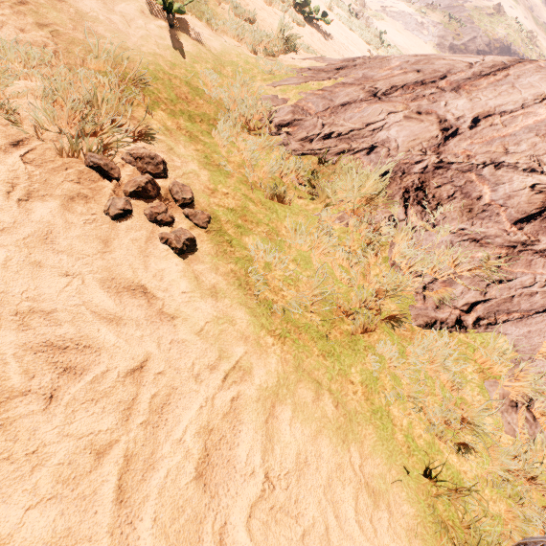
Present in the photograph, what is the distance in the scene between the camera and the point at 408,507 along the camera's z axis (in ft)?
4.63

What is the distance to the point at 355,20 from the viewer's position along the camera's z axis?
15372 millimetres

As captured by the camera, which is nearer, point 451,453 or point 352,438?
point 352,438

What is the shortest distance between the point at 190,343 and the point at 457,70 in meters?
3.45

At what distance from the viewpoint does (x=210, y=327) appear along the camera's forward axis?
1.47 meters

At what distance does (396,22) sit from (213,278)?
104ft

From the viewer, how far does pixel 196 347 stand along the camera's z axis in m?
1.38

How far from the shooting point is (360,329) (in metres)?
1.92

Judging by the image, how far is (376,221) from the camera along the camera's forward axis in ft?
8.20

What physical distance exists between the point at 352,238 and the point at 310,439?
5.00 ft

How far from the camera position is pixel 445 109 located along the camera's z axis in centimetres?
278

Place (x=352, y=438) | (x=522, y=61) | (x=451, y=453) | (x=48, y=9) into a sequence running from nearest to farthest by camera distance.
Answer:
(x=352, y=438)
(x=451, y=453)
(x=48, y=9)
(x=522, y=61)

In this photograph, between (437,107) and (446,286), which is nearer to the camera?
(446,286)

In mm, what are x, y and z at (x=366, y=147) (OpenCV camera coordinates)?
(839, -1141, 2810)

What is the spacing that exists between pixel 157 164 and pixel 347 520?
2066 mm

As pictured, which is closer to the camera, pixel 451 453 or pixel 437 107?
pixel 451 453

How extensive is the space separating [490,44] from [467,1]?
24.0 feet

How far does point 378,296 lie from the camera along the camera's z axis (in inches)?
85.0

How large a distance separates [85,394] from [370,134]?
9.55ft

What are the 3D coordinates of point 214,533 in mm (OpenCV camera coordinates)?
(-196, 855, 1003)

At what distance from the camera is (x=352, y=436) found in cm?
147

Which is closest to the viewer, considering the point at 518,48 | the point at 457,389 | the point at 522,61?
the point at 457,389

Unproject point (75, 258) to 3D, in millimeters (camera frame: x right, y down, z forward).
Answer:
(-886, -67, 1333)
